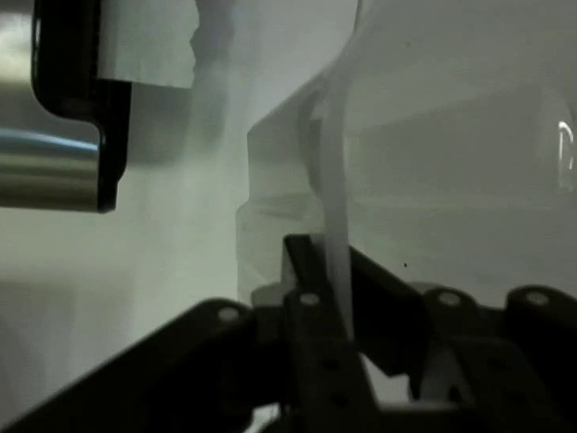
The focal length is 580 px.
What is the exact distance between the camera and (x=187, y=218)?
505 mm

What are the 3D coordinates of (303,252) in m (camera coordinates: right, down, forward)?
(0.004, 0.009, 0.157)

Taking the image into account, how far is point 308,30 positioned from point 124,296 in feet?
0.919

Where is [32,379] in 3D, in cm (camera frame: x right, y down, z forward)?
(-23.0, 14.7, 49.9)

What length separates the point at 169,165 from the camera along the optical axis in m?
0.490

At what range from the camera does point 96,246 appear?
0.489 metres

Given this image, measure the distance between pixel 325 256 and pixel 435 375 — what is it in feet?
0.186

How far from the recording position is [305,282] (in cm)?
13.9

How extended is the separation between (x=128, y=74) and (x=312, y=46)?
210mm

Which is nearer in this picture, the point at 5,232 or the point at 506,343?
the point at 506,343

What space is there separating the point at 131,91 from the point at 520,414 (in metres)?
0.434

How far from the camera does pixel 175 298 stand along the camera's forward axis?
0.518 meters

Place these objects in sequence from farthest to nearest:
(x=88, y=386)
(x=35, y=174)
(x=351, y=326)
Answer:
1. (x=35, y=174)
2. (x=351, y=326)
3. (x=88, y=386)

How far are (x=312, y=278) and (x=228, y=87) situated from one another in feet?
1.222

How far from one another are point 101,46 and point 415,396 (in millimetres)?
278

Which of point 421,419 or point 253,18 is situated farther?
point 253,18

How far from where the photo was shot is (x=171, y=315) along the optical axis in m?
0.521

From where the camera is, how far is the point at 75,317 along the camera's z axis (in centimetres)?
49.7

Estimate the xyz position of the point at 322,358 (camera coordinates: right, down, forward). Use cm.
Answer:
(0.5, 2.4, 10.0)

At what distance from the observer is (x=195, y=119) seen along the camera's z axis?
0.487 meters

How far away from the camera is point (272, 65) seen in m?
0.493

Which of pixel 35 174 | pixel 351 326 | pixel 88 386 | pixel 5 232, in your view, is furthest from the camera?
pixel 5 232

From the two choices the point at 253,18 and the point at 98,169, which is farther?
the point at 253,18
